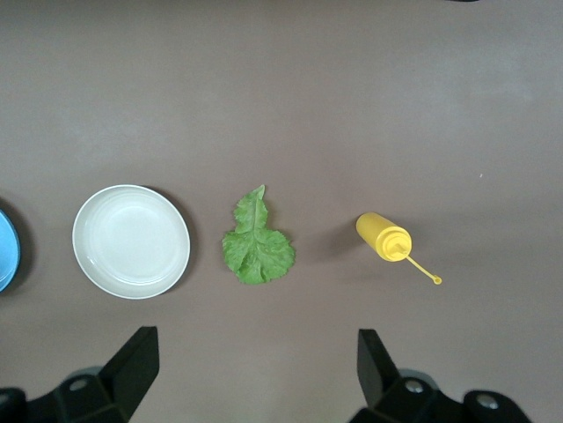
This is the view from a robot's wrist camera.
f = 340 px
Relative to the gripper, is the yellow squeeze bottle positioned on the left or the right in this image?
right
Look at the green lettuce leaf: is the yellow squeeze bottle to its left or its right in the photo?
right
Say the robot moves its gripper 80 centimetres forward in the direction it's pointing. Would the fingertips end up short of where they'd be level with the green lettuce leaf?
no
